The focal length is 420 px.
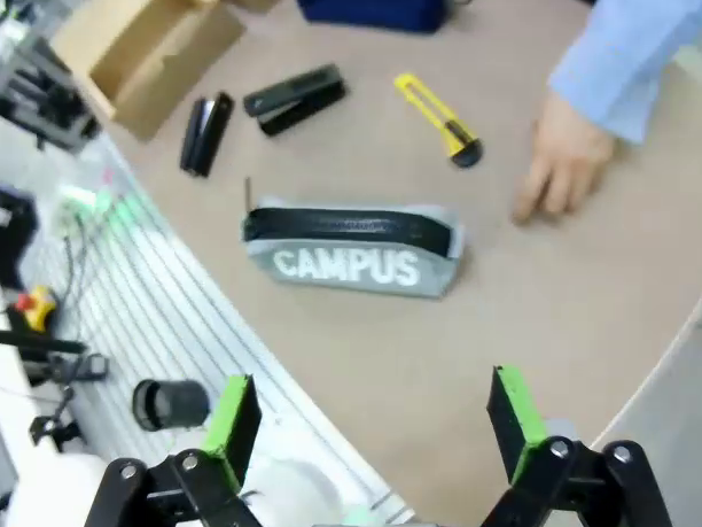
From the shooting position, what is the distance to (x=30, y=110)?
1.723m

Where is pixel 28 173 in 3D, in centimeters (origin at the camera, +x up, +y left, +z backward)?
(18.5, 64.4, -64.6)

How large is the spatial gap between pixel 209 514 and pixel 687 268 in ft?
1.517

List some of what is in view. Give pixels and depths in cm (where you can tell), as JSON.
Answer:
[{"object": "knife", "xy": [438, 118], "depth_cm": 45.2}, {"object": "grey pouch", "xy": [352, 248]}]

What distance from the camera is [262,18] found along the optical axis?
0.582 m

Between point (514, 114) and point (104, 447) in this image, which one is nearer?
point (514, 114)

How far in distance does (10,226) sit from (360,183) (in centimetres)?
207.0

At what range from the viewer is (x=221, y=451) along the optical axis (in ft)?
0.324

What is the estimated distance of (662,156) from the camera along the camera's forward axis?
1.187ft

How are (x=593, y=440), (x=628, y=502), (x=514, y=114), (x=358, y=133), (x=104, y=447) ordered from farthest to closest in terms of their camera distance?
1. (x=104, y=447)
2. (x=358, y=133)
3. (x=514, y=114)
4. (x=593, y=440)
5. (x=628, y=502)

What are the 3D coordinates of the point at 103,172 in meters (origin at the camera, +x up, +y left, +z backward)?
(0.209, 0.557, -0.817)

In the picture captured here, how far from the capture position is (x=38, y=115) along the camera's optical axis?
1810mm

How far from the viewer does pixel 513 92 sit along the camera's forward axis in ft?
1.413

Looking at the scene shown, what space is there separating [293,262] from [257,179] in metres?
0.143

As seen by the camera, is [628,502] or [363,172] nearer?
[628,502]

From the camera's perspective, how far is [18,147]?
1.980ft

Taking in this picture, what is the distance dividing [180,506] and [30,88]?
257.7cm

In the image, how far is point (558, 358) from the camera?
362 millimetres
